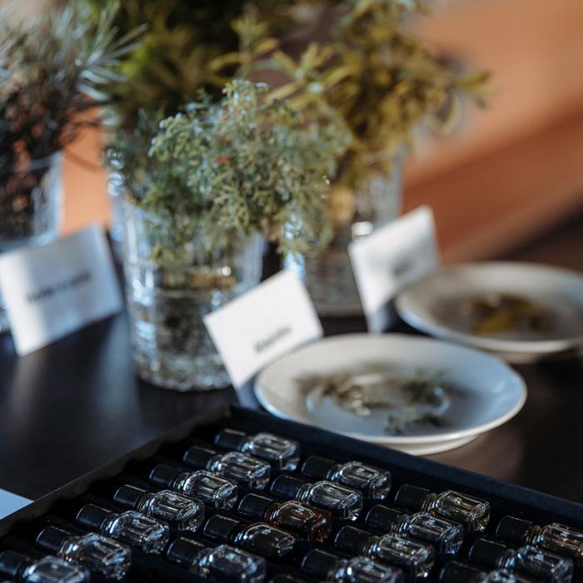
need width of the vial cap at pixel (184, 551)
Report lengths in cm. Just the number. 1.3
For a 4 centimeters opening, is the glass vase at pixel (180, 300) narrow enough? no
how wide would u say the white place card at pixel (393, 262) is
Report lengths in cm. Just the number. 5.2
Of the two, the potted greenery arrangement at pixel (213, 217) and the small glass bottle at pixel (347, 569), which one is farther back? potted greenery arrangement
